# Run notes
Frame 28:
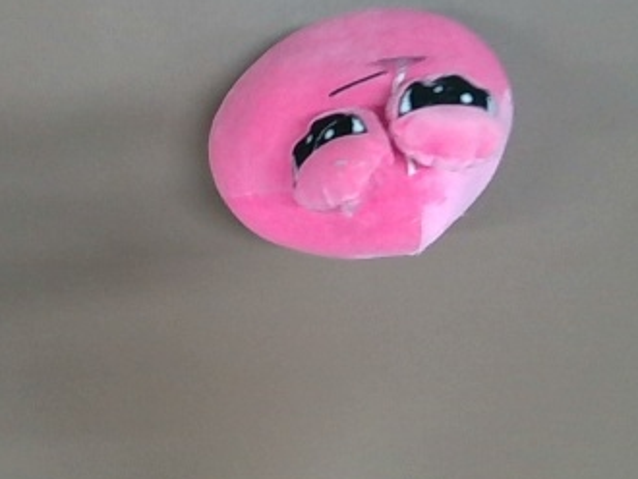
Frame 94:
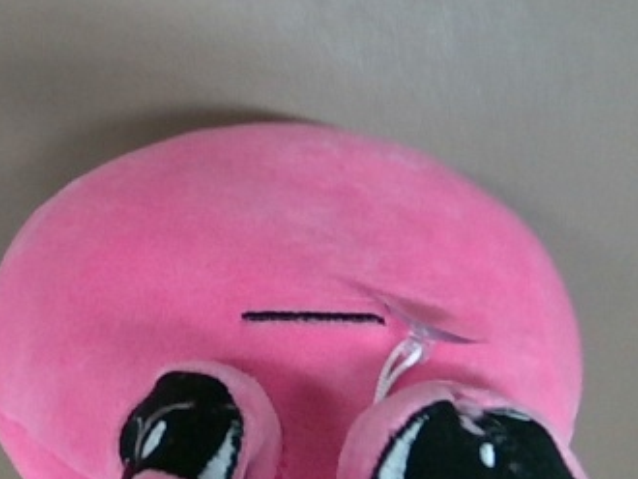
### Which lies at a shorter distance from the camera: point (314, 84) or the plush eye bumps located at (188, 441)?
the plush eye bumps located at (188, 441)

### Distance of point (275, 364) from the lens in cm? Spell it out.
seventeen centimetres

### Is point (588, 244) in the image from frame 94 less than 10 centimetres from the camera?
no

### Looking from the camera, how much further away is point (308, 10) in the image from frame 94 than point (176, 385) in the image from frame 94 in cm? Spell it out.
twelve centimetres

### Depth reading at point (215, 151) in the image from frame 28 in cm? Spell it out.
forty-eight centimetres

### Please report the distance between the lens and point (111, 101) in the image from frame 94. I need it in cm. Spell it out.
twenty-eight centimetres

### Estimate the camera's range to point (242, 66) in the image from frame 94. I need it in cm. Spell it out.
twenty-eight centimetres

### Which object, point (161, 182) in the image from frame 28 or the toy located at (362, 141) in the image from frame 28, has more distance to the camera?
point (161, 182) in the image from frame 28

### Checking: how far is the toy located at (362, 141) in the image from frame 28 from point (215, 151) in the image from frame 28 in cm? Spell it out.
fourteen centimetres

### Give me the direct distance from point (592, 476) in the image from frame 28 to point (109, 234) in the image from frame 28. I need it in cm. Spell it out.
forty-five centimetres

